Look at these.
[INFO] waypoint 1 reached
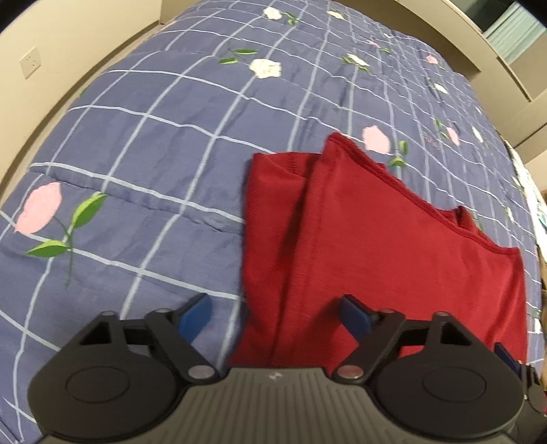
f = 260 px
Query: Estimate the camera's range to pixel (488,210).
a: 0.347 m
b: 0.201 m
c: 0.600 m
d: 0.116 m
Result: a
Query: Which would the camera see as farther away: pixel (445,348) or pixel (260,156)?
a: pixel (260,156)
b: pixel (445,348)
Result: a
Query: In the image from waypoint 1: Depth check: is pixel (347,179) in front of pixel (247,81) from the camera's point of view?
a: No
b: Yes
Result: b
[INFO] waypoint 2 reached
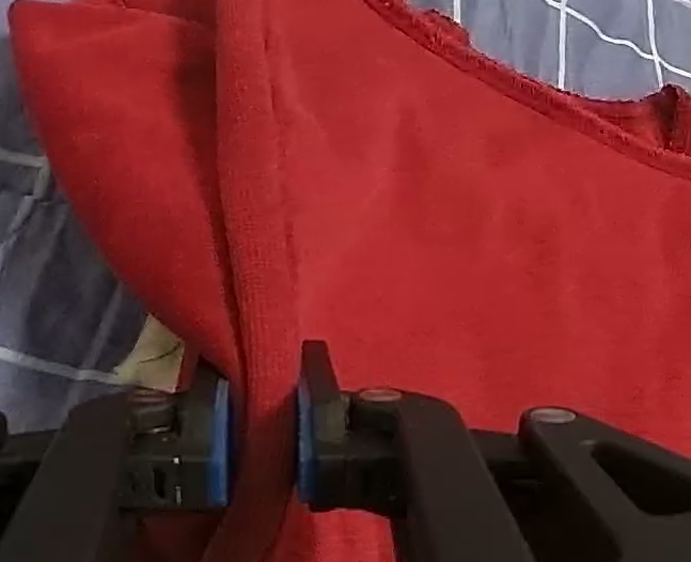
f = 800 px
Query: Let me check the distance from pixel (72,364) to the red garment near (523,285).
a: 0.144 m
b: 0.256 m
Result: a
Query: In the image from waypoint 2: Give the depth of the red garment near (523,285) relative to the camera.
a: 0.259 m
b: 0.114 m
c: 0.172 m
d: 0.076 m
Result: a
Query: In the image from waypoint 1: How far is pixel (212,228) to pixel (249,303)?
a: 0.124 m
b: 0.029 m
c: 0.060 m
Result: c
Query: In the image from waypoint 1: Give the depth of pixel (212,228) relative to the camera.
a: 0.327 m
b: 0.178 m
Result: b
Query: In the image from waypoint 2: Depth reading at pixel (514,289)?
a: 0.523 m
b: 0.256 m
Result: b
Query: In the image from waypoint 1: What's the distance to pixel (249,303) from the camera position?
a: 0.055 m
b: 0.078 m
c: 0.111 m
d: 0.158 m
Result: d
